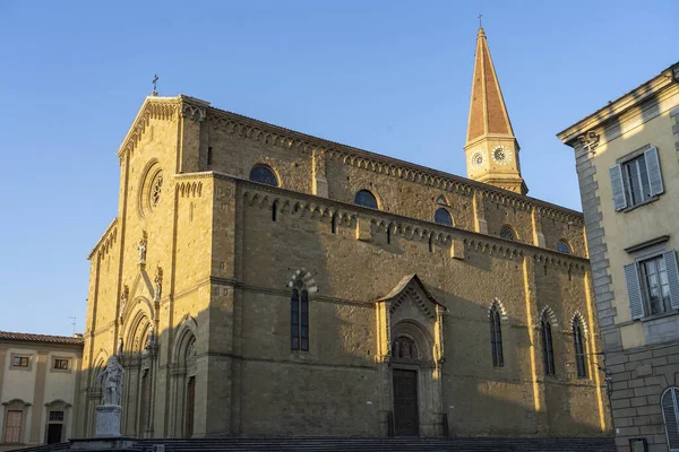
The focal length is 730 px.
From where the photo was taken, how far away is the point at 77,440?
18.6 meters

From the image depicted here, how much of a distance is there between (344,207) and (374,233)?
1.68 meters

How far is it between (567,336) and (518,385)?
470cm

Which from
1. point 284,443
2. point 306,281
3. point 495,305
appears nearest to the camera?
point 284,443

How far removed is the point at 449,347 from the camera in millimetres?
28719

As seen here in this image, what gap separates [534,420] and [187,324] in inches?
602

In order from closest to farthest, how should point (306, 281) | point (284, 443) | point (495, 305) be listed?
1. point (284, 443)
2. point (306, 281)
3. point (495, 305)

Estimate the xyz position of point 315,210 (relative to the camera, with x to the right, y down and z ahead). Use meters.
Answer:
(-0.89, -0.56, 26.78)

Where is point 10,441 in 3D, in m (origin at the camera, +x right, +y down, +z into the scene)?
(-14.17, 9.29, 31.39)

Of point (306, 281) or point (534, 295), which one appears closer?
point (306, 281)

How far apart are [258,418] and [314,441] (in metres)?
2.26

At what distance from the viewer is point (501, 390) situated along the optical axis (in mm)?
29828

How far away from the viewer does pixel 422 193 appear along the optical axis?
31.9 metres

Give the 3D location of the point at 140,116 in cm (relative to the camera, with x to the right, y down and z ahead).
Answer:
(-829, -456, 3041)

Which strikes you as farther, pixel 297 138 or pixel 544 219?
pixel 544 219

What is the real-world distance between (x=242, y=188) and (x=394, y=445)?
996cm

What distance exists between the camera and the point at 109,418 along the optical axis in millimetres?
19172

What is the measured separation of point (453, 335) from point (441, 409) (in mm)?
3114

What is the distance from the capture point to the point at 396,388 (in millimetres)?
26922

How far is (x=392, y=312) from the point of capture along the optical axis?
2727 centimetres

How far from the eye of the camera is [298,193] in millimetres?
26406

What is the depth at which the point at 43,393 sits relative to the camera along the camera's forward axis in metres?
32.7

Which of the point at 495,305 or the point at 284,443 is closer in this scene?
the point at 284,443
